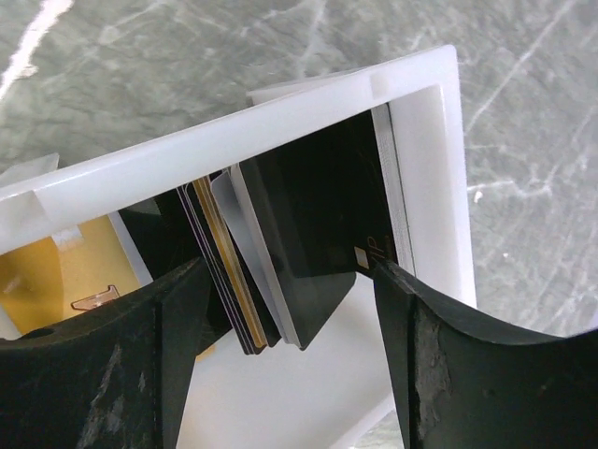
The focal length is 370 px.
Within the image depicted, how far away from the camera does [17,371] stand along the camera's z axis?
0.153ft

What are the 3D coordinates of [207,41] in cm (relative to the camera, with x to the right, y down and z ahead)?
(-4.0, -7.4, 14.9)

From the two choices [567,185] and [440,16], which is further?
[567,185]

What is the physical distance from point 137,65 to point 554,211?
1.223 ft

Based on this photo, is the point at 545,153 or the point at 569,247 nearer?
the point at 545,153

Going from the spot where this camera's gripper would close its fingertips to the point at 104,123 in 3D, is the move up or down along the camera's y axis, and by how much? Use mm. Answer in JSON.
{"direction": "up", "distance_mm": 53}

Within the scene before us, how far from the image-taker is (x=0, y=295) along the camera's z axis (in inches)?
4.88

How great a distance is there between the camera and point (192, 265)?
128 mm

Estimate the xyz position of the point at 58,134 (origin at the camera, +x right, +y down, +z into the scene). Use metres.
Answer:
(-0.088, -0.031, 0.129)

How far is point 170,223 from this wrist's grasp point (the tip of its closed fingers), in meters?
0.06

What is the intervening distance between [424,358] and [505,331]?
1.7 cm

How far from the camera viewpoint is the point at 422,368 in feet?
0.25

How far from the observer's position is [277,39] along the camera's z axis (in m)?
0.17

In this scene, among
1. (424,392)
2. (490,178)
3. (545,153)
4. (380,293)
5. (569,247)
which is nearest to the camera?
(424,392)

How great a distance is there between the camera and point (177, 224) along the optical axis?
153 millimetres

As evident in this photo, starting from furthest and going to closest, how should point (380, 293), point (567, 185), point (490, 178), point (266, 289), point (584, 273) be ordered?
point (584, 273) → point (567, 185) → point (490, 178) → point (266, 289) → point (380, 293)

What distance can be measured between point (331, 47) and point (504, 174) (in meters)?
0.19

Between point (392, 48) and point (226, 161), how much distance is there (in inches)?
6.20

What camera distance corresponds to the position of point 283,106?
0.284ft

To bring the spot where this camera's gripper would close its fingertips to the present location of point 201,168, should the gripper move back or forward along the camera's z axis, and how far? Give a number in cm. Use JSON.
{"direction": "back", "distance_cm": 6.8}

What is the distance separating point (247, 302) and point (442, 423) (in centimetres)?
9.3

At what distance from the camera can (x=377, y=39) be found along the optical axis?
19.5cm

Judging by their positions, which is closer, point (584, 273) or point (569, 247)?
point (569, 247)

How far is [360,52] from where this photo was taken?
191mm

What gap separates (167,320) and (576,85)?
38.2 centimetres

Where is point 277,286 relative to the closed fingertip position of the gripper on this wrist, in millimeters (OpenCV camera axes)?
(-9, 10, 2)

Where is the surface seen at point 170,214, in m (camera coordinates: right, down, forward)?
(-0.056, -0.003, 0.151)
